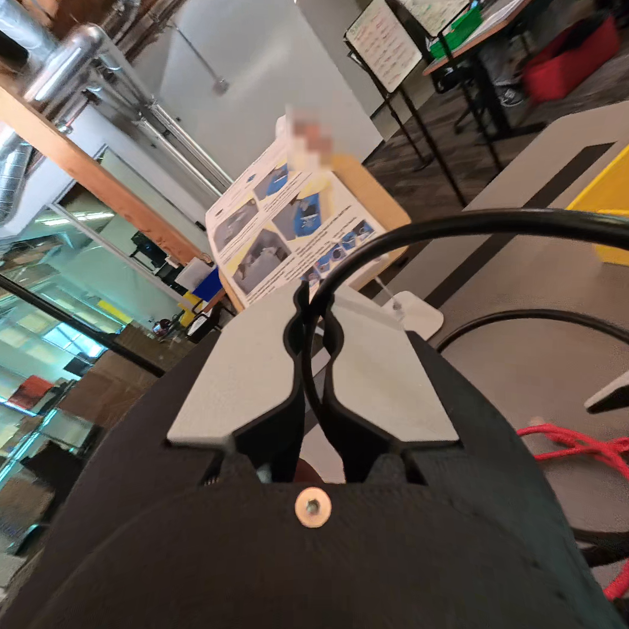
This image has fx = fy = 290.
what is distance of pixel (x=403, y=334) to the camera
(in m) Reply in plain English. The depth is 0.09 m.
Find the distance between pixel (x=563, y=204) and the camera. (in m) Reply in plain English. I'd estimate 0.49 m.
Can you measure pixel (x=403, y=334) to pixel (x=251, y=11) in m? Reply in plain English. Estimated: 5.13 m.
What's the as-the-crow-flies distance from pixel (x=63, y=168) to pixel (x=431, y=55) in m? Reply in plain English. 2.91 m
What's the as-the-crow-flies distance from pixel (x=563, y=204) to pixel (x=159, y=176) in m? Reply in plain English. It comes to 3.95 m.
Which is more close to camera, pixel (x=222, y=107) or pixel (x=431, y=55)? Reply in plain English. The nearer one is pixel (x=431, y=55).
